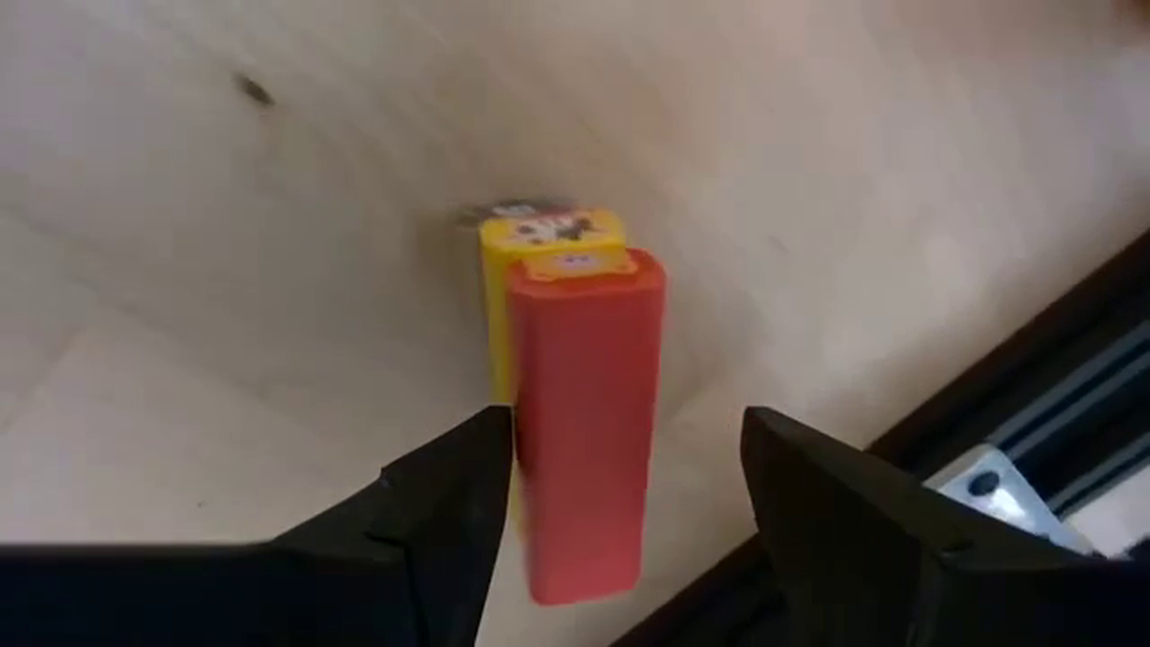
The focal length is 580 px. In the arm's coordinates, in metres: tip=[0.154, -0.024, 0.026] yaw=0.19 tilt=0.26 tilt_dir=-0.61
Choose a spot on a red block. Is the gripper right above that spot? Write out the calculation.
Red block: pixel (584, 315)
Where the gripper would land: (634, 425)
Gap right in the image ≈ -0.010 m
Gap up in the image ≈ 0.025 m
Image right, in the arm's axes = (cos(yaw), sin(yaw)) = (cos(0.19), sin(0.19)) = (0.982, 0.189)
Image up, in the arm's axes = (-sin(yaw), cos(yaw)) = (-0.189, 0.982)
Move = gap right × image right + gap up × image up = -0.010 × (0.982, 0.189) + 0.025 × (-0.189, 0.982) = (-0.015, 0.023) m
Goal = tip + move = (0.154, -0.024) + (-0.015, 0.023) = (0.139, -0.001) m
Distance to move = √((-0.015)² + 0.023²) = 0.027 m
Lined up (within 0.02 m)? 0.027 ≥ 0.02, so no
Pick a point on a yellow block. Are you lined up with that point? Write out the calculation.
Yellow block: pixel (581, 230)
Where the gripper would land: (634, 425)
Gap right in the image ≈ -0.007 m
Gap up in the image ≈ 0.032 m
Image right, in the arm's axes = (cos(yaw), sin(yaw)) = (cos(0.19), sin(0.19)) = (0.982, 0.189)
Image up, in the arm's axes = (-sin(yaw), cos(yaw)) = (-0.189, 0.982)
Move = gap right × image right + gap up × image up = -0.007 × (0.982, 0.189) + 0.032 × (-0.189, 0.982) = (-0.013, 0.030) m
Goal = tip + move = (0.154, -0.024) + (-0.013, 0.030) = (0.141, 0.006) m
Distance to move = √((-0.013)² + 0.030²) = 0.033 m
Lined up (within 0.02 m)? 0.033 ≥ 0.02, so no
